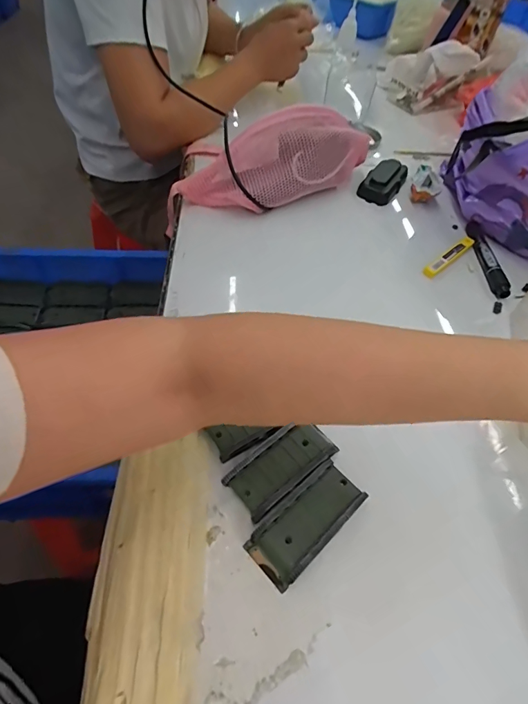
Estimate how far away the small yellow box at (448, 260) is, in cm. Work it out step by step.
Opposite edges: (424, 275), (472, 239)
Physical size ≈ 7.9 cm
Size in pixels = sqrt((472 - 424)^2 + (275 - 239)^2) = 60 px
Focal length ≈ 410 px
Distance = focal length * physical size / size in pixels = 410 * 7.9 / 60 = 54.0 cm
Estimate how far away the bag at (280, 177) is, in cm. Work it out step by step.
Opposite edges: (167, 205), (366, 134)
Physical size ≈ 29.1 cm
Size in pixels = sqrt((366 - 167)^2 + (205 - 134)^2) = 211 px
Distance = focal length * physical size / size in pixels = 410 * 29.1 / 211 = 56.5 cm
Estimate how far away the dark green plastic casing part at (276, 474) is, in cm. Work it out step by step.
Opposite edges: (243, 502), (322, 432)
Physical size ≈ 8.8 cm
Size in pixels = sqrt((322 - 243)^2 + (502 - 432)^2) = 106 px
Distance = focal length * physical size / size in pixels = 410 * 8.8 / 106 = 34.0 cm
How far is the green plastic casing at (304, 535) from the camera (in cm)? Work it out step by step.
Opposite edges: (345, 477), (261, 569)
Physical size ≈ 9.7 cm
Size in pixels = sqrt((345 - 261)^2 + (569 - 477)^2) = 125 px
Distance = focal length * physical size / size in pixels = 410 * 9.7 / 125 = 31.8 cm
